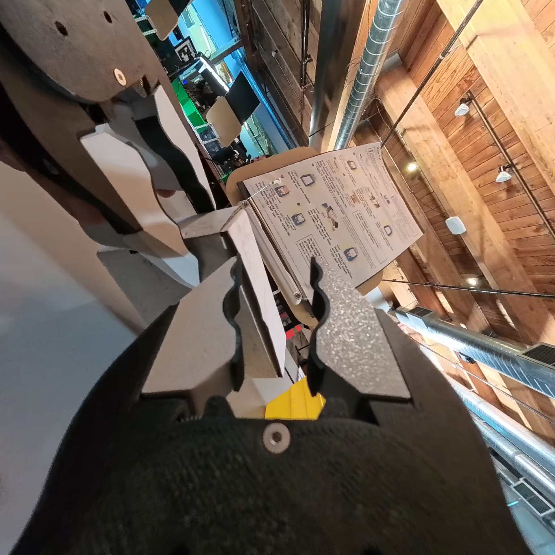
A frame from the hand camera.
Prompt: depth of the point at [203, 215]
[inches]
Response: 7

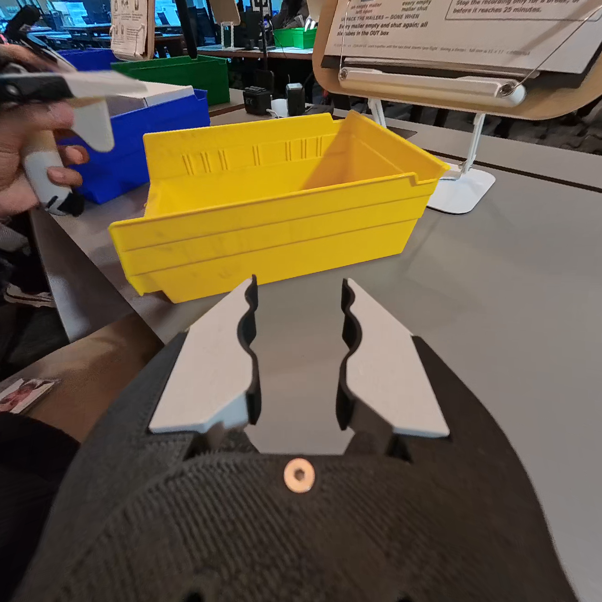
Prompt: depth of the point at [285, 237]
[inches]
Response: 9

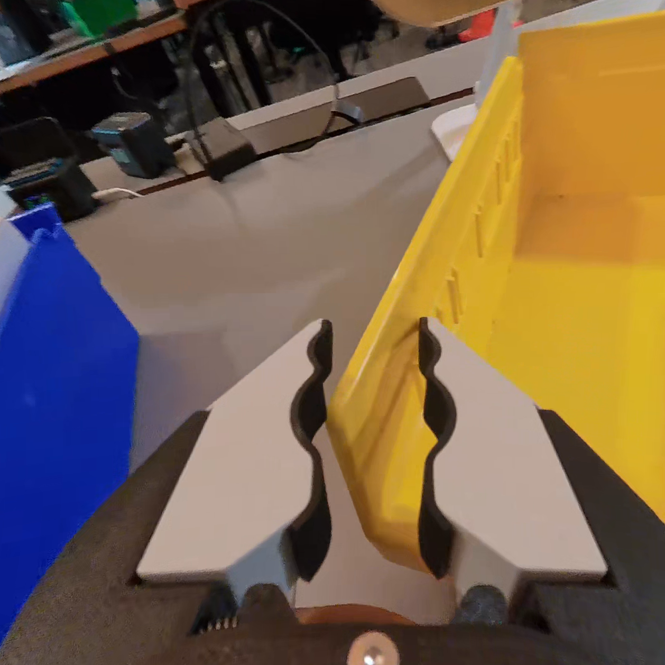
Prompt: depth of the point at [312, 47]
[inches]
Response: 84

